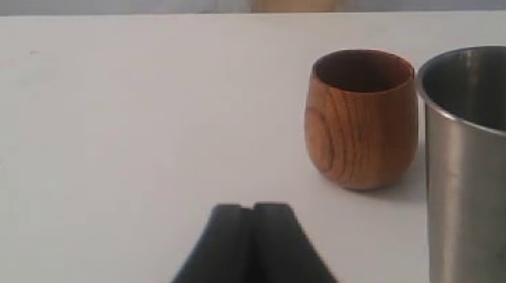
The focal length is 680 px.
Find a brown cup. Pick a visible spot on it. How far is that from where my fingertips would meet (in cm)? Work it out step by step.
Where the fingertips would meet: pixel (249, 241), depth ≈ 12.0 cm
Brown cup: pixel (360, 118), depth ≈ 40.6 cm
Ahead = object depth − fingertip depth = 40.6 − 12.0 = 28.6 cm
Right of the fingertips ≈ 7.0 cm
Down from the fingertips ≈ 0.3 cm
Total distance = √(ahead² + right² + down²) = √(28.6² + 7.0² + 0.3²) = 29.4 cm
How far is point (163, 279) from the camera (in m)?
0.378
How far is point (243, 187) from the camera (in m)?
0.452
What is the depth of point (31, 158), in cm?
49.0
